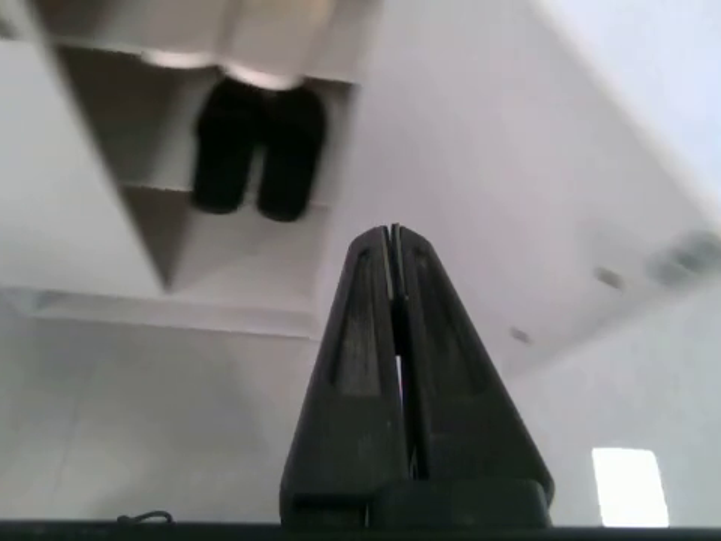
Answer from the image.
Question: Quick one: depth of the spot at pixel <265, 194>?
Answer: 66.0 centimetres.

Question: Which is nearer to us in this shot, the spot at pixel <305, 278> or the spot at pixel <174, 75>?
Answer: The spot at pixel <174, 75>.

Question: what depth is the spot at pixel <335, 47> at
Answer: 47.7 centimetres.

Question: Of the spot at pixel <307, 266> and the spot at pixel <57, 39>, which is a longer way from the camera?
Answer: The spot at pixel <307, 266>.

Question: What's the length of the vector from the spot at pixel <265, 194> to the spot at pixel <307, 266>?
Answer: 26.2 centimetres.

